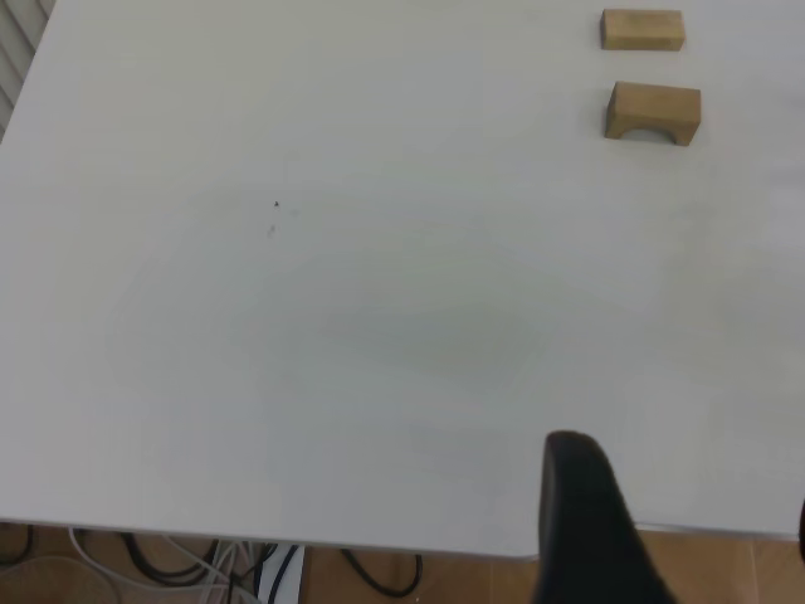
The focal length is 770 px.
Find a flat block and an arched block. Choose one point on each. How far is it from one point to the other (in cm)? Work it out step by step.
Flat block: pixel (642, 28), depth ≈ 59.4 cm
Arched block: pixel (653, 112), depth ≈ 54.3 cm
Gap in the image plane ≈ 7.8 cm
Depth gap = 59.4 - 54.3 = 5.1 cm
Straight-line distance = √(gap in the image plane² + depth gap²) = √(7.8² + 5.1²) = 9.3 cm
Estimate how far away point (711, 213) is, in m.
0.537
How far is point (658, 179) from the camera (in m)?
0.551
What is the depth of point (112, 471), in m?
0.467
